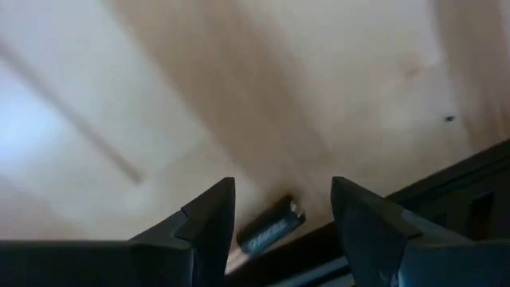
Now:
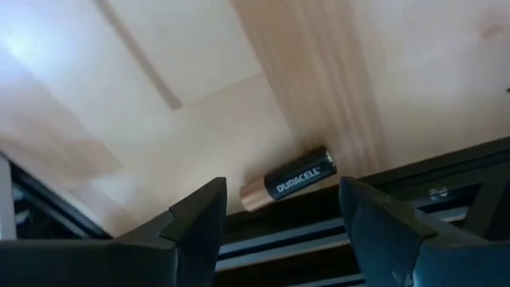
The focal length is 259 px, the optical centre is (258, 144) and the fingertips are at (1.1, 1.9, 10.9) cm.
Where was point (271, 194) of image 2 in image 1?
[246, 253]
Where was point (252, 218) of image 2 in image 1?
[231, 280]
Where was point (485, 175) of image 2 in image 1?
[448, 204]
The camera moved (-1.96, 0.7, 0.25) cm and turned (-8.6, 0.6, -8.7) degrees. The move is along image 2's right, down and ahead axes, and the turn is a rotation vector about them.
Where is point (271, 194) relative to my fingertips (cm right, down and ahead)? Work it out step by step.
Match in image 1: (246, 253)
Lens distortion: small
Corrected for the turn = (246, 253) rotated by (8.6, -0.6, 8.7) degrees = (231, 207)
Shift in x = 231 - 271 = -40 px
Pixels from centre = 231 - 258 = -27 px
Depth = (focal length · move right - pixels from centre · move ahead) / shift = (259 · (-1.96) - (-27) · 0.25) / (-40) = (-507.64 - (-6.75)) / (-40) = -500.89 / (-40) = 12.5 cm
Right of the camera = (x - centre x) · depth / focal length = (271 - 258) · 12.5 / 259 = 0.6 cm
Down from the camera = (y - centre y) · depth / focal length = (194 - 144) · 12.5 / 259 = 2.4 cm
Offset = (right, down, depth) - fingertips = (0.6, 2.4, 12.5) - (1.1, 1.9, 10.9) = (-0.5, 0.5, 1.6) cm
If I closed now, would that point be between the fingertips? maybe
